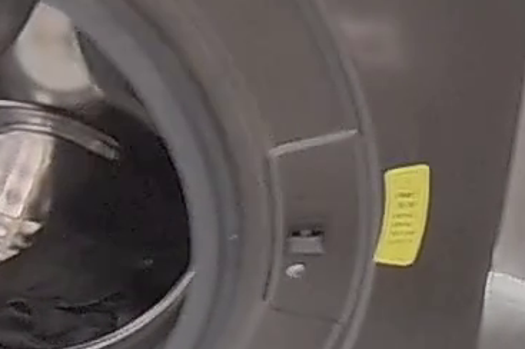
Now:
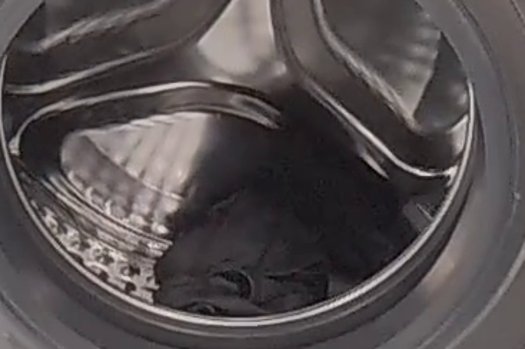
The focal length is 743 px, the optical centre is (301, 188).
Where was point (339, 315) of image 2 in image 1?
out of view
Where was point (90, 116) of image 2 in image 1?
out of view
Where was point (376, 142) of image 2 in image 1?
hidden
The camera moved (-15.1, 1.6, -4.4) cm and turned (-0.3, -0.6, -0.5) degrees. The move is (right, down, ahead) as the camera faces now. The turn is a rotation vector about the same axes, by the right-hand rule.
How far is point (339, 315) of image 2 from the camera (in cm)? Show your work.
In image 1: out of view, so can't triangulate
Depth ≈ 51.8 cm
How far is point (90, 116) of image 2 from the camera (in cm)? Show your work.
In image 1: out of view, so can't triangulate
Depth ≈ 69.7 cm
